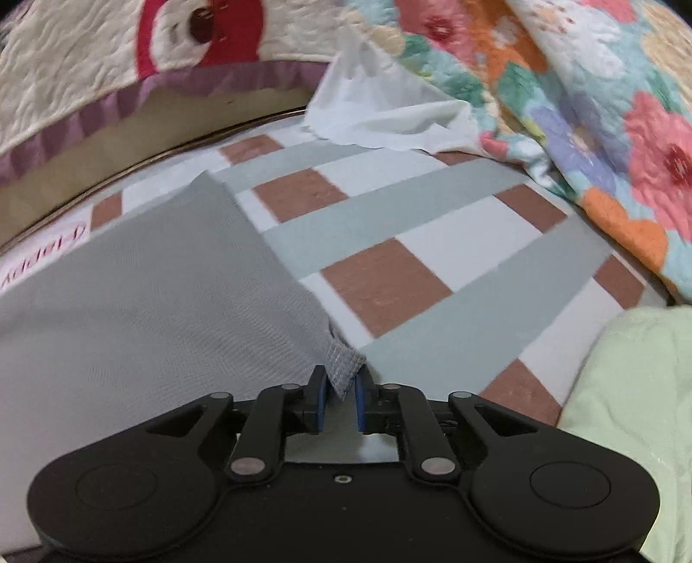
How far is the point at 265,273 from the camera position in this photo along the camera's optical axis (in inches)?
8.70

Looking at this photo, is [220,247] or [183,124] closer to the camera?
[220,247]

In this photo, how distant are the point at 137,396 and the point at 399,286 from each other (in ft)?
0.609

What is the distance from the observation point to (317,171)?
0.315 metres

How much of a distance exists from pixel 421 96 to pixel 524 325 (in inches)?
13.47

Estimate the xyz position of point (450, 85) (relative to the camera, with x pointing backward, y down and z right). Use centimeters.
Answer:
(-35.5, -29.7, 15.2)

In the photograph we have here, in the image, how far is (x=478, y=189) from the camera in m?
0.303

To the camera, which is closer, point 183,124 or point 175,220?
point 175,220

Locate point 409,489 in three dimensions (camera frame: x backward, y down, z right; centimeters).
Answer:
(-5.1, 3.5, 1.3)

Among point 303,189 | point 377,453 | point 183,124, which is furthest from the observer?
point 183,124

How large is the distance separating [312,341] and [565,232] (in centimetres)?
28.2

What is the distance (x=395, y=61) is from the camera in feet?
1.126

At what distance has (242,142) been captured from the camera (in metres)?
0.372

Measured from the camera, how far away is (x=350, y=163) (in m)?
0.327

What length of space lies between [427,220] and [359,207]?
0.200ft

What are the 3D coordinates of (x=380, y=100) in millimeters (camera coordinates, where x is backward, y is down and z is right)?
(-382, -277, 54)

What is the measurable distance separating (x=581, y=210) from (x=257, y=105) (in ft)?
1.533

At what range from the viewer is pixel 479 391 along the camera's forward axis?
0.170m

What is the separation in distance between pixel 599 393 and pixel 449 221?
0.613 feet

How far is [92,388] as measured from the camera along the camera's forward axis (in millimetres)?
157

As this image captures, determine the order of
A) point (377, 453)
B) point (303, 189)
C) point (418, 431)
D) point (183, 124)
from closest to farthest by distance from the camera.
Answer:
1. point (418, 431)
2. point (377, 453)
3. point (303, 189)
4. point (183, 124)

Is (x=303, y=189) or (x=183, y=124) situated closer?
(x=303, y=189)

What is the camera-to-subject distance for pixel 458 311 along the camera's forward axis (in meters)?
0.206
